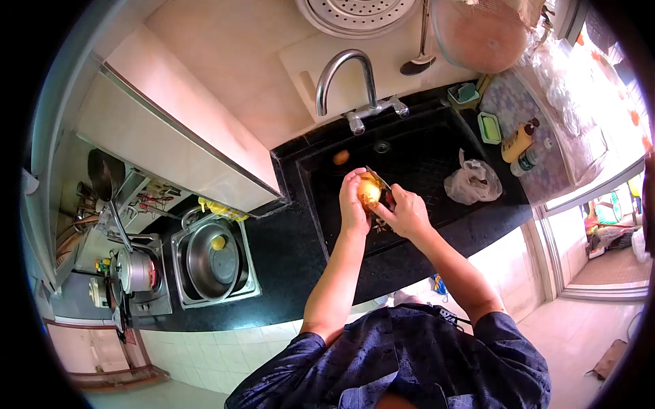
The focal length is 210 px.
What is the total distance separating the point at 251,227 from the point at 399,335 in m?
0.624

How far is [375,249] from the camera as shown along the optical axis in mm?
674

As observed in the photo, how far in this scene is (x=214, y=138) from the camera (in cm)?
35.2

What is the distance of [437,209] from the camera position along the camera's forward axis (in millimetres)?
687

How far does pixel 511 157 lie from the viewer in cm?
53.9

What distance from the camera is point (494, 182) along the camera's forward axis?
0.565 m

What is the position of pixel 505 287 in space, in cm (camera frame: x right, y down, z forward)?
(118.0, 59.6, 106.3)

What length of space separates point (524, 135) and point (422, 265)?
0.544 m

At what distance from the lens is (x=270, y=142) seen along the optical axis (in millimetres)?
670

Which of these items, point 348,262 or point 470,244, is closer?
point 348,262

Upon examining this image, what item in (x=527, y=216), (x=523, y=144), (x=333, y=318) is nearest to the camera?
(x=333, y=318)

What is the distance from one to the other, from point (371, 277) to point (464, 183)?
0.423m

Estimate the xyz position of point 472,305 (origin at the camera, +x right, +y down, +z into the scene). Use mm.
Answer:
(260, 198, 315)

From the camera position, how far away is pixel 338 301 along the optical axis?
15.49 inches

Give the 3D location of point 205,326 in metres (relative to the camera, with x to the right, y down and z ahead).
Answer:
(-0.578, 0.527, 0.647)

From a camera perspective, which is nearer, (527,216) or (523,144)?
(523,144)

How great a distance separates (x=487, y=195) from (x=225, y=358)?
213.3 centimetres

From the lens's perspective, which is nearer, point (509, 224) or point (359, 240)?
point (359, 240)

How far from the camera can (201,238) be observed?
88.9 cm

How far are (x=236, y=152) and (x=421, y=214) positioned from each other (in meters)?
0.440

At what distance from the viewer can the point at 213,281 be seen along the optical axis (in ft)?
2.555

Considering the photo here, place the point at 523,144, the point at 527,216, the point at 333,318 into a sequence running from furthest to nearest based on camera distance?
the point at 527,216 > the point at 523,144 > the point at 333,318

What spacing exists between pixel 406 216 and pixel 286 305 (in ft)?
1.634
